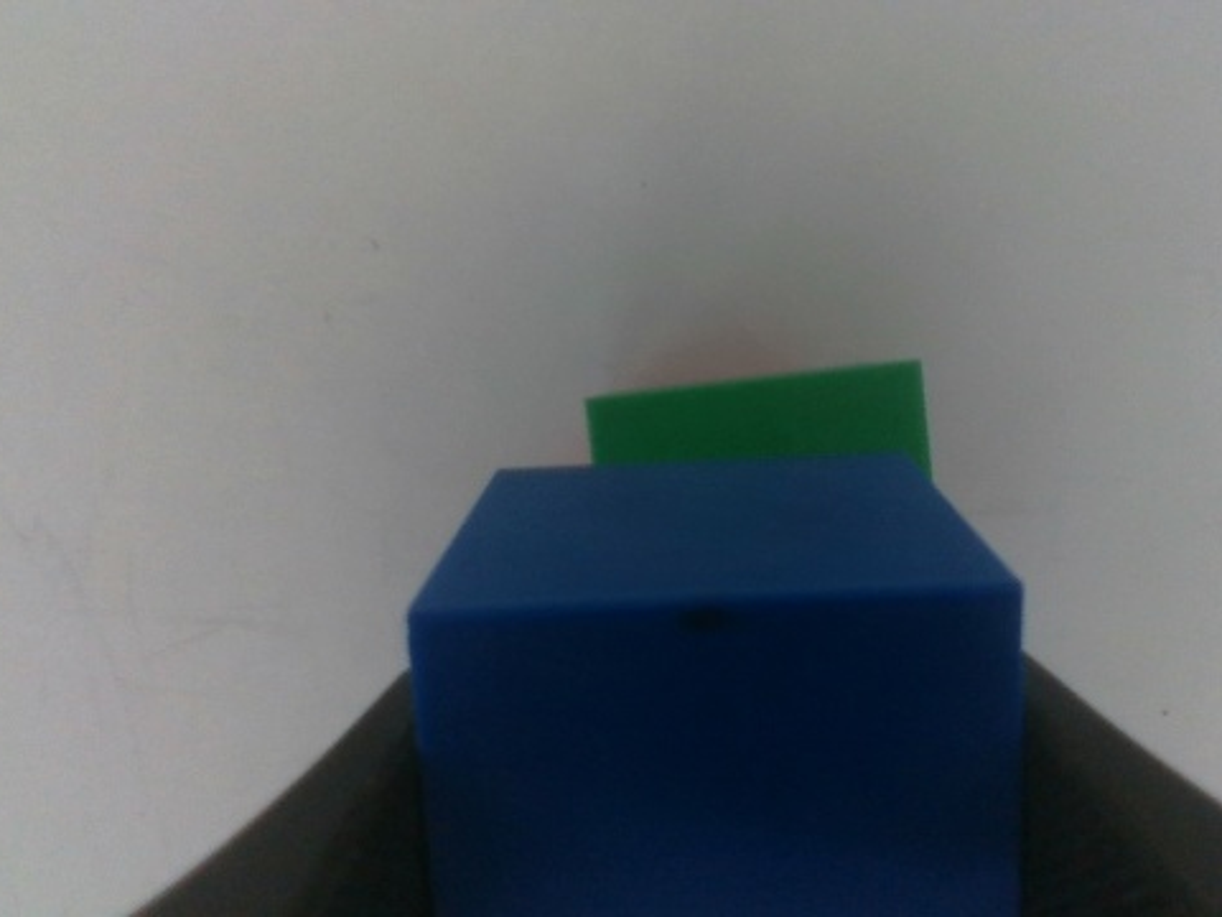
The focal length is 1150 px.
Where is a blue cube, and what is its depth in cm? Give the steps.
Location: (721, 632)
Edges: (416, 686), (1019, 686)
Size in pixels = 1019 − 416 = 603 px
Real size ≈ 5.5 cm
Distance = focal length × real size ÷ size in pixels = 1150 × 5.5 ÷ 603 = 10.5 cm
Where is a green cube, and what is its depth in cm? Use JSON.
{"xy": [833, 408], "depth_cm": 19.4}
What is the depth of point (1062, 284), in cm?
27.9
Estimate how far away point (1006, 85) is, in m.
0.276
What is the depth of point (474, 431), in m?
0.267
